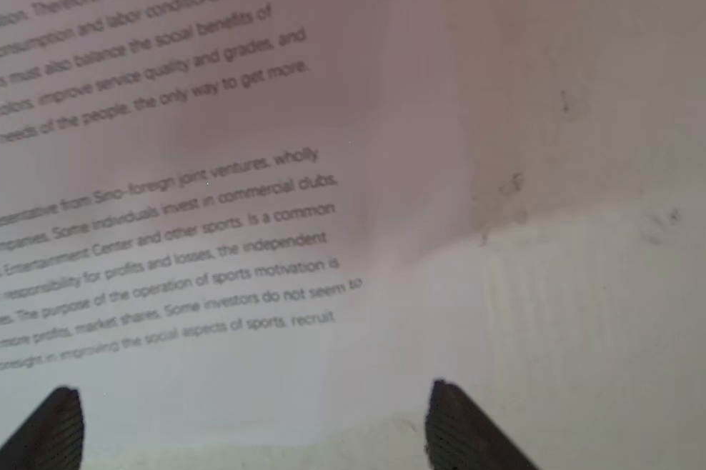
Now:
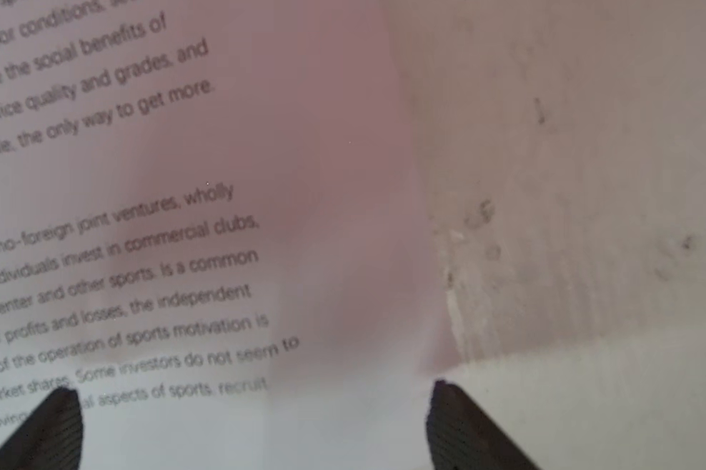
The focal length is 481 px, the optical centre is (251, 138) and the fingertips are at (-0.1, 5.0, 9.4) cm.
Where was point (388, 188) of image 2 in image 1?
[442, 159]
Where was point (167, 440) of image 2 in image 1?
[240, 368]
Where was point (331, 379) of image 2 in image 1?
[386, 316]
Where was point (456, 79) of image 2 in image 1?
[500, 71]
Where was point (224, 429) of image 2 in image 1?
[291, 357]
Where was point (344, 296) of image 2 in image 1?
[402, 245]
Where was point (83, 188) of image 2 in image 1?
[186, 147]
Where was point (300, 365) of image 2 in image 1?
[363, 302]
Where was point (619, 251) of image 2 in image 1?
[620, 219]
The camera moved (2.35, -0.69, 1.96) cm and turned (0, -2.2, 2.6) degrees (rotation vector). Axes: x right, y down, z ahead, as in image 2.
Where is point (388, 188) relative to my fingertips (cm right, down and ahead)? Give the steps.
Match in image 1: (442, 159)
Lens distortion: small
With the camera's turn undone = (442, 159) rotated by (0, 2.2, -2.6) degrees = (464, 150)
Shift in x = 464 − 388 = 76 px
Pixels from centre = 464 − 251 = 213 px
Depth = (focal length × move right − pixels from centre × move ahead) ÷ shift = (481 × 2.35 − 213 × 1.96) ÷ 76 = (1130.35 − 417.48) ÷ 76 = 712.87 ÷ 76 = 9.4 cm
Right of the camera = (x − centre x) × depth ÷ focal length = (388 − 251) × 9.4 ÷ 481 = 2.7 cm
Down from the camera = (y − centre y) × depth ÷ focal length = (188 − 138) × 9.4 ÷ 481 = 1.0 cm
From the fingertips = (right, down, depth) − fingertips = (2.7, 1.0, 9.4) − (-0.1, 5.0, 9.4) = (2.8, -4.0, 0.0) cm
Between the fingers? no
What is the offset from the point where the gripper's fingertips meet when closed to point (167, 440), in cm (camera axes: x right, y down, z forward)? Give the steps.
Match in image 1: (240, 368)
Lens distortion: small
With the camera's turn undone = (240, 368) rotated by (0, 2.2, -2.6) degrees = (269, 368)
Shift in x = 269 − 167 = 102 px
Pixels from centre = 269 − 251 = 18 px
Depth = (focal length × move right − pixels from centre × move ahead) ÷ shift = (481 × 2.35 − 18 × 1.96) ÷ 102 = (1130.35 − 35.28) ÷ 102 = 1095.07 ÷ 102 = 10.7 cm
Right of the camera ≈ -1.9 cm
Down from the camera ≈ 6.3 cm
From the fingertips = (right, down, depth) − fingertips = (-1.9, 6.3, 10.7) − (-0.1, 5.0, 9.4) = (-1.8, 1.3, 1.3) cm
Between the fingers? maybe
